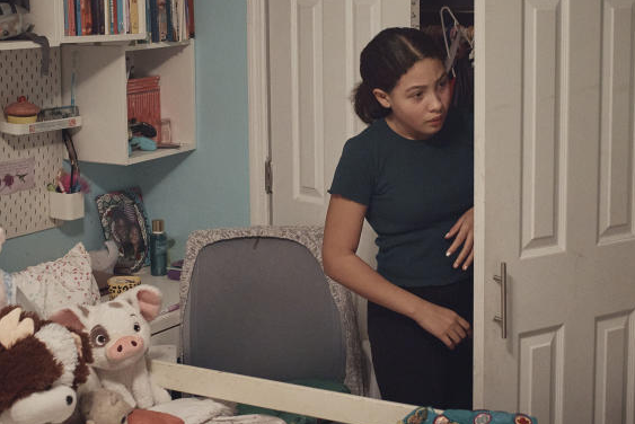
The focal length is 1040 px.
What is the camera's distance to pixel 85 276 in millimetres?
2674

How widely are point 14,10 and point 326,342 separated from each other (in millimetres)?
1202

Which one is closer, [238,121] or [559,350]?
[559,350]

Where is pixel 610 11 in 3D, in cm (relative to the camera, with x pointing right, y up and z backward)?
(72, 49, -253)

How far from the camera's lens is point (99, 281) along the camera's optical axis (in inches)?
123

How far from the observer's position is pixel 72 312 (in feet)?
7.66

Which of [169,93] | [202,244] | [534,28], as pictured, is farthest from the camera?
[169,93]

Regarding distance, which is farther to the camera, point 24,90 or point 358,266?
point 24,90

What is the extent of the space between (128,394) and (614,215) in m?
1.27

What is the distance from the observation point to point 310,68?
3.14 m

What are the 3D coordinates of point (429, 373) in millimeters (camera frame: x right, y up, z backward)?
(272, -394, -2525)

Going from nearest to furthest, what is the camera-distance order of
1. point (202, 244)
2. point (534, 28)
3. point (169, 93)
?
point (534, 28), point (202, 244), point (169, 93)

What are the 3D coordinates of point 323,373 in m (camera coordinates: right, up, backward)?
(0.02, -0.45, -2.90)

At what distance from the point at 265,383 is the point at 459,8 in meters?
1.61

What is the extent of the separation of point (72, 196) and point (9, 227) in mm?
207

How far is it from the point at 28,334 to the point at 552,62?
1.33 metres

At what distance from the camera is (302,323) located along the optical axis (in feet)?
9.49

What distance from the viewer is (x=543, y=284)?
252 cm

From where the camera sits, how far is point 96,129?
10.3ft

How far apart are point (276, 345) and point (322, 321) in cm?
14

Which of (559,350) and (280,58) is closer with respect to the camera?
(559,350)

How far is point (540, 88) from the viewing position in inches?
95.8

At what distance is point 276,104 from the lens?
10.7 ft
